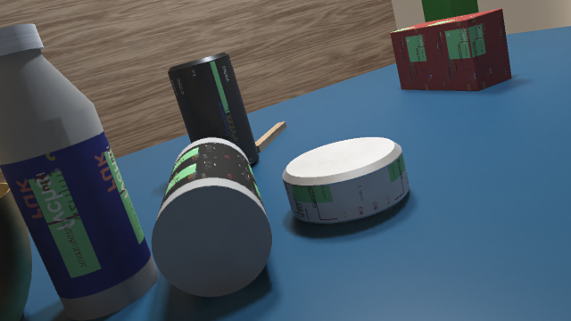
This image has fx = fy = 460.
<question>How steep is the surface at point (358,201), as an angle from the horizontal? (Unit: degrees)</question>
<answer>90</answer>
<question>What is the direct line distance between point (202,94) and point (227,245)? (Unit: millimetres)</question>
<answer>243</answer>
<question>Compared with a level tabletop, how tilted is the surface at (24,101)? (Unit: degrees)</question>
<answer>64</answer>
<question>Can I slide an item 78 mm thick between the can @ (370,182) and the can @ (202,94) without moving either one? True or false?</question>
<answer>true</answer>
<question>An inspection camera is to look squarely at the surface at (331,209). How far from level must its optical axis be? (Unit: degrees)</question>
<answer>0</answer>
